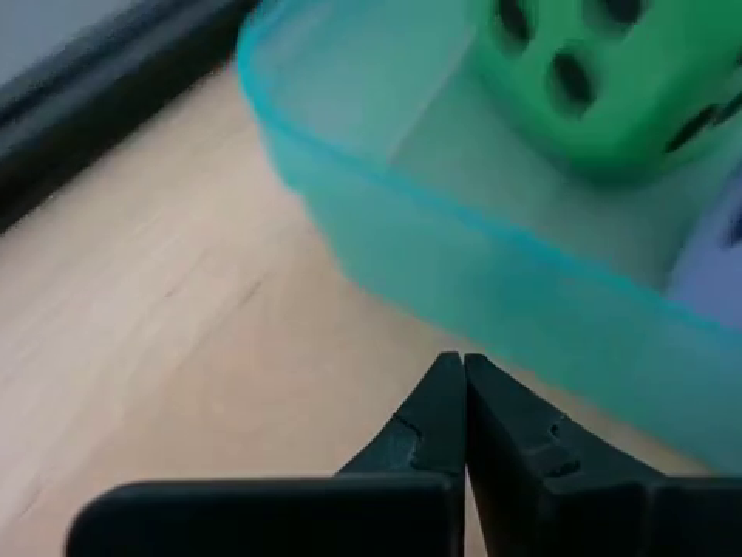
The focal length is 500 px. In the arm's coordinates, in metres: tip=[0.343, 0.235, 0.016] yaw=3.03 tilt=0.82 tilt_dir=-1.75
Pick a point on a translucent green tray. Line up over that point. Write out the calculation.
Translucent green tray: pixel (413, 146)
Spot straight below the gripper: (450, 394)
Error right in the image ~ -0.009 m
Error up in the image ~ 0.073 m
Image right, in the arm's axes = (cos(yaw), sin(yaw)) = (cos(3.03), sin(3.03)) = (-0.994, 0.111)
Image up, in the arm's axes = (-sin(yaw), cos(yaw)) = (-0.111, -0.994)
Move = error right * image right + error up * image up = -0.009 * (-0.994, 0.111) + 0.073 * (-0.111, -0.994) = (0.001, -0.074) m
Goal = tip + move = (0.343, 0.235) + (0.001, -0.074) = (0.344, 0.161) m
Distance to move = sqrt(0.001**2 + (-0.074)**2) = 0.074 m
Lined up already (within 0.02 m)? 0.074 >= 0.02, so no
